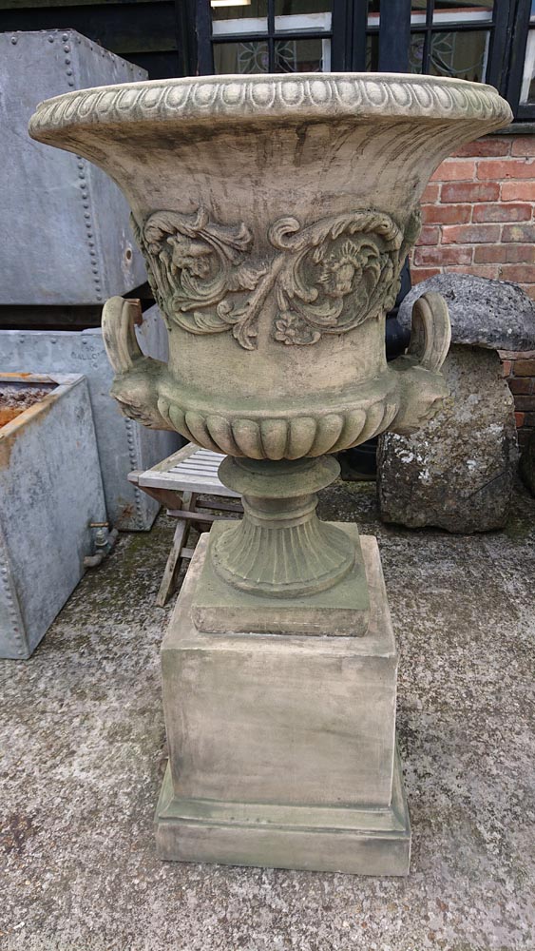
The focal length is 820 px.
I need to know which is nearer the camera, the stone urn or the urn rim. the urn rim
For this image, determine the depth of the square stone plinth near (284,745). 1.65m
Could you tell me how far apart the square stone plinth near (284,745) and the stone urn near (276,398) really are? 0.71m
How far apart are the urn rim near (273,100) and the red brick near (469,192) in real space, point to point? 2.09m
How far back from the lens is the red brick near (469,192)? 3.03m
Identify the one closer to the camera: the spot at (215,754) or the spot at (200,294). the spot at (200,294)
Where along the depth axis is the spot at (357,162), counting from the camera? 1.27m
